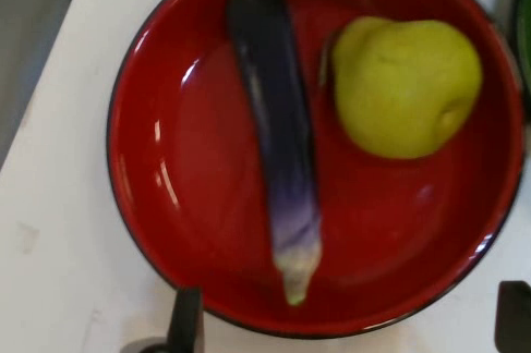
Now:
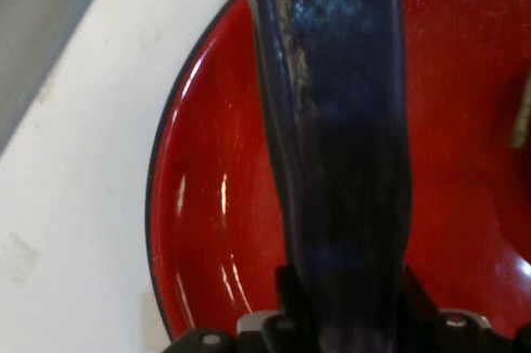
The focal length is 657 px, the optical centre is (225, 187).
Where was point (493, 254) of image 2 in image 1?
[330, 159]
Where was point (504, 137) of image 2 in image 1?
[322, 87]
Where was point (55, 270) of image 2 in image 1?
[52, 239]
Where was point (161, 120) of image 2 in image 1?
[108, 114]
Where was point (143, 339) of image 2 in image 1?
[121, 270]
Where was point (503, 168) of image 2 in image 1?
[325, 105]
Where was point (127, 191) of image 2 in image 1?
[93, 174]
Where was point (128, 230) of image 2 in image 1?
[98, 199]
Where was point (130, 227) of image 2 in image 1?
[99, 197]
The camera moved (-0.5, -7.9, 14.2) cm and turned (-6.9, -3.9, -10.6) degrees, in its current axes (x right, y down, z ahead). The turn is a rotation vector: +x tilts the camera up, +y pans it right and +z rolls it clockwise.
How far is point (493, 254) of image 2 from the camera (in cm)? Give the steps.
Same point in image 1: (330, 159)
Lens distortion: small
Corrected for the turn = (330, 159) rotated by (6.9, 3.9, 10.6) degrees = (389, 103)
Shift in y = 103 - 254 = -151 px
Pixels from centre = 103 - 187 = -84 px
Depth = (focal length × move down - pixels from centre × move ahead) / shift = (657 × (-7.9) - (-84) × 14.2) / (-151) = (-5190.3 - (-1192.8)) / (-151) = -3997.5 / (-151) = 26.5 cm
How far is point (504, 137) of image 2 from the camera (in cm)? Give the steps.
Same point in image 1: (322, 87)
Lens distortion: small
Corrected for the turn = (322, 87) rotated by (6.9, 3.9, 10.6) degrees = (396, 27)
Shift in y = 27 - 137 = -110 px
Pixels from centre = 27 - 187 = -160 px
Depth = (focal length × move down - pixels from centre × move ahead) / shift = (657 × (-7.9) - (-160) × 14.2) / (-110) = (-5190.3 - (-2272)) / (-110) = -2918.3 / (-110) = 26.5 cm
